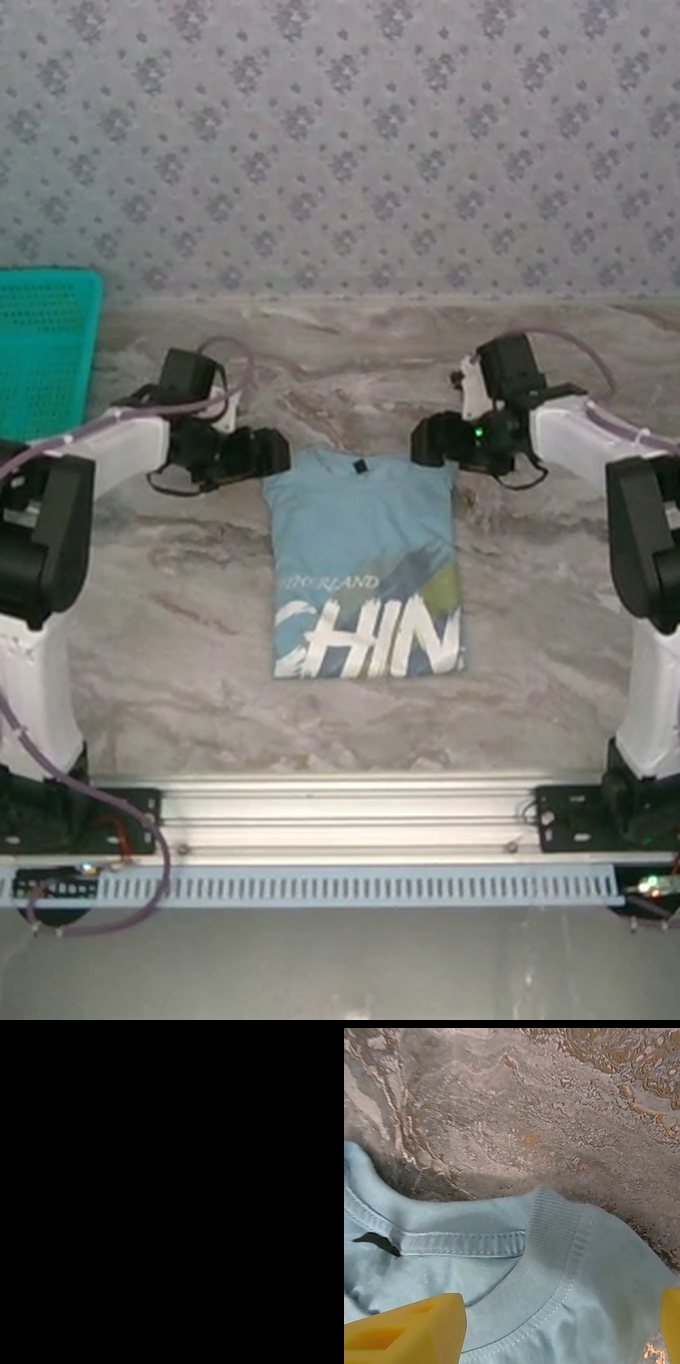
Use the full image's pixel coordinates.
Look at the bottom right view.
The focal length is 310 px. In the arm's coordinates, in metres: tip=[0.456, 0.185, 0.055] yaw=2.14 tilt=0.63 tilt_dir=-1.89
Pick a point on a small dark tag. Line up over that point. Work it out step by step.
Small dark tag: at (379, 1243)
Spot straight below the gripper: (583, 1288)
Offset right in the picture ≈ -0.108 m
Offset up in the picture ≈ 0.012 m
Picture right, in the arm's axes = (cos(yaw), sin(yaw)) = (cos(2.14), sin(2.14)) = (-0.539, 0.842)
Picture up, in the arm's axes = (-sin(yaw), cos(yaw)) = (-0.842, -0.539)
Move = offset right · picture right + offset up · picture up = -0.108 · (-0.539, 0.842) + 0.012 · (-0.842, -0.539) = (0.048, -0.097) m
Goal = tip + move = (0.456, 0.185) + (0.048, -0.097) = (0.504, 0.088) m
Distance to move = √(0.048² + (-0.097)²) = 0.108 m
Lined up to begin with (within 0.02 m)? 0.108 ≥ 0.02, so no
